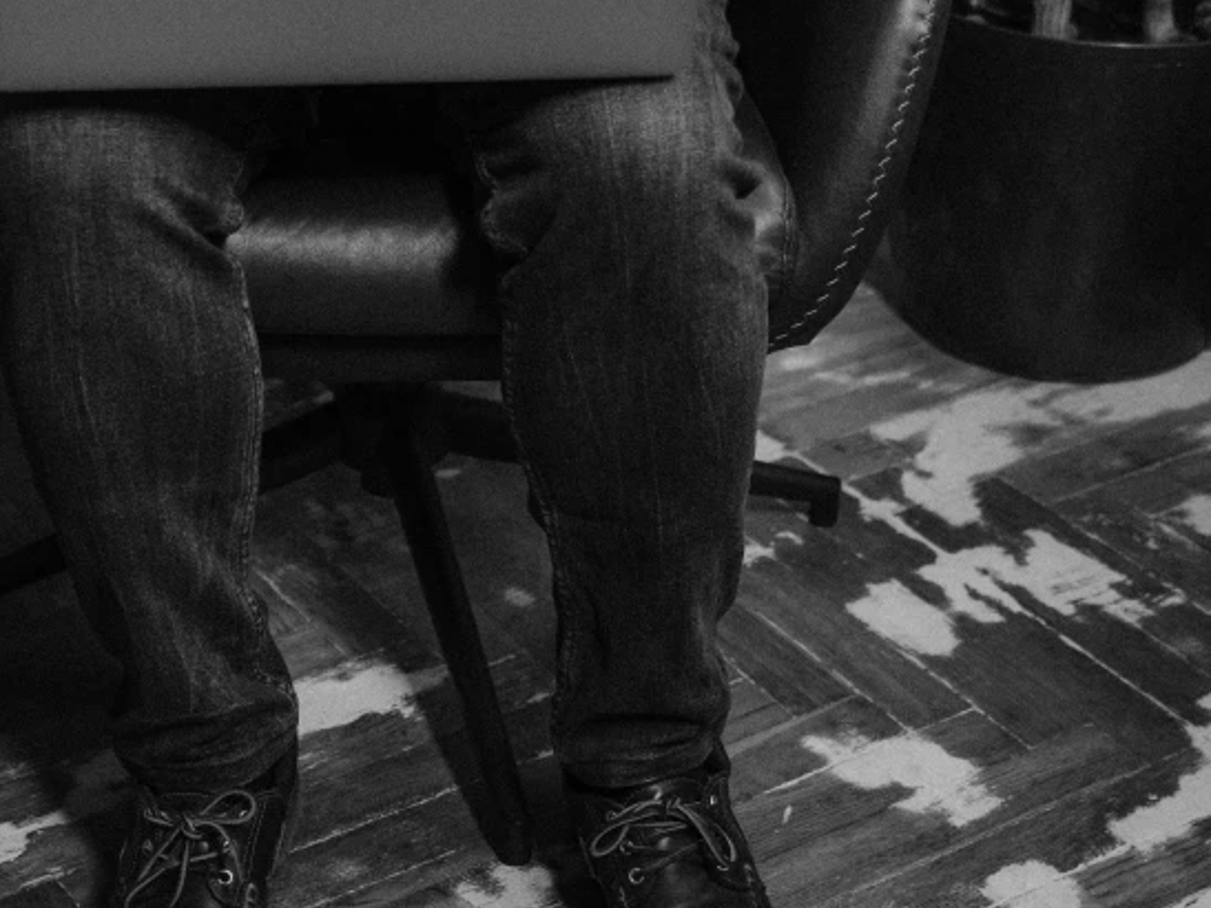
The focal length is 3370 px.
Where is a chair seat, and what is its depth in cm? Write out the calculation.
Location: (408, 249)
Edge pixels: (244, 266), (789, 213)
Span in pixels = sqrt((789 - 244)^2 + (266 - 213)^2) = 548 px
True span: about 32.0 cm
Depth = focal length * true span / span in pixels = 3370 * 32.0 / 548 = 196.8 cm
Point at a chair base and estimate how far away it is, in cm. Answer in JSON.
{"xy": [401, 477], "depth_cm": 231.9}
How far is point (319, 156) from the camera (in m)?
2.054
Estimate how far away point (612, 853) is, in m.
2.015
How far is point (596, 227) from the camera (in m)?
1.874
